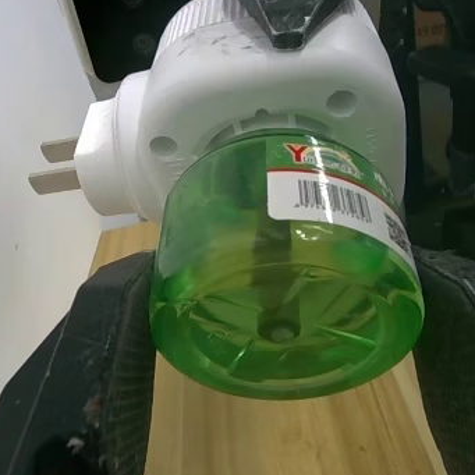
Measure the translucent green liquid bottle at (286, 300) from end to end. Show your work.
Actual size ≈ 4.5 cm
Endpoints: (286, 131), (286, 397)
Apparent size = 397 - 131 = 266 px
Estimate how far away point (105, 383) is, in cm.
6.3
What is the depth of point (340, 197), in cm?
8.2
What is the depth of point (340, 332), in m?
0.086
